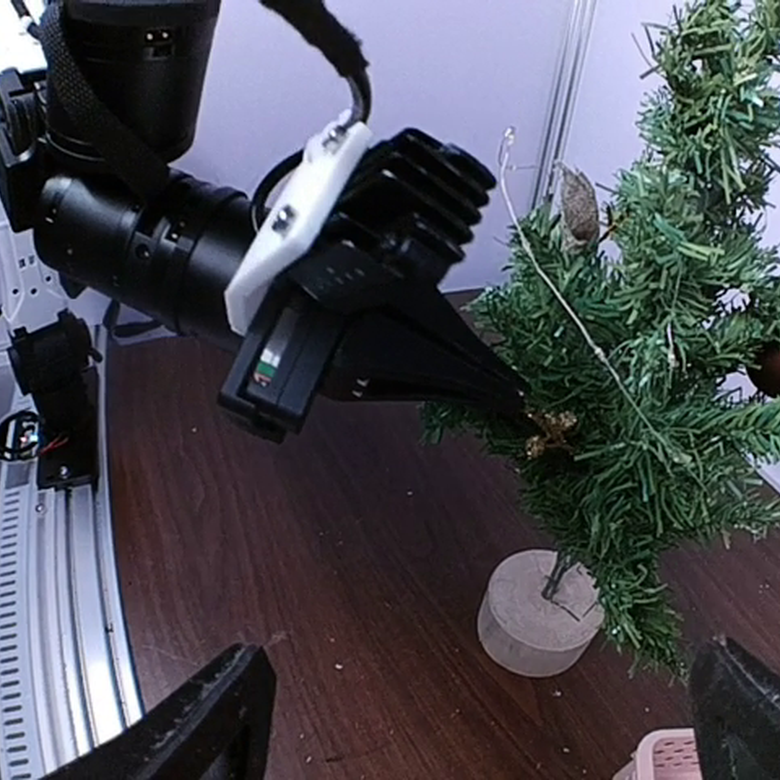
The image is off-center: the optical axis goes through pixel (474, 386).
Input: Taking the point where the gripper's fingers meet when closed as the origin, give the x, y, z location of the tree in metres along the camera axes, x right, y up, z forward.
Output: (0.060, 0.077, 0.118)
